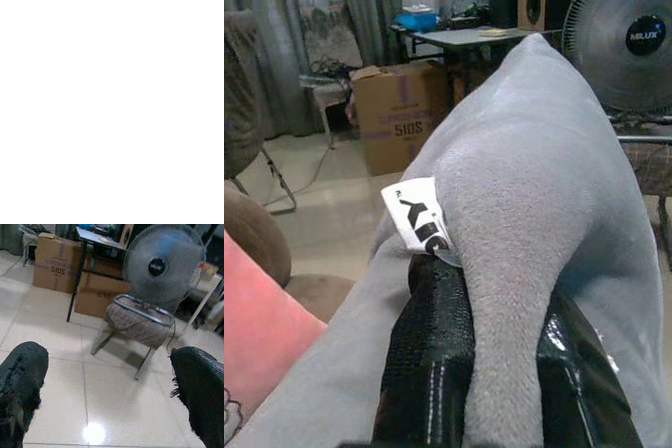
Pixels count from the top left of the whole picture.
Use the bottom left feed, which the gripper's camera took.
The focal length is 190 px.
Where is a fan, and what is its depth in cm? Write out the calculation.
Position in the image: (158, 269)
Endpoints: (128, 247), (199, 280)
Size in the image = sqrt((199 - 128)^2 + (280 - 247)^2) = 78 px
Real size: about 44.8 cm
Distance from the camera = focal length * real size / size in the image = 190 * 44.8 / 78 = 109.1 cm
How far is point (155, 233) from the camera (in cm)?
103.6
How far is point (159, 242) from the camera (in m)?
1.020
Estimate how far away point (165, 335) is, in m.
1.058
